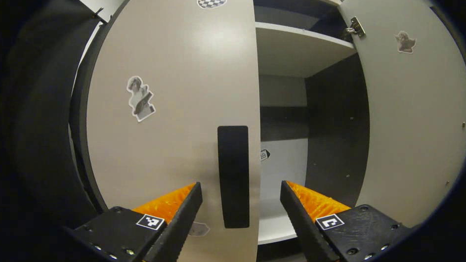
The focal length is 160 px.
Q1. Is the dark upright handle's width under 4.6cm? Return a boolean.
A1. true

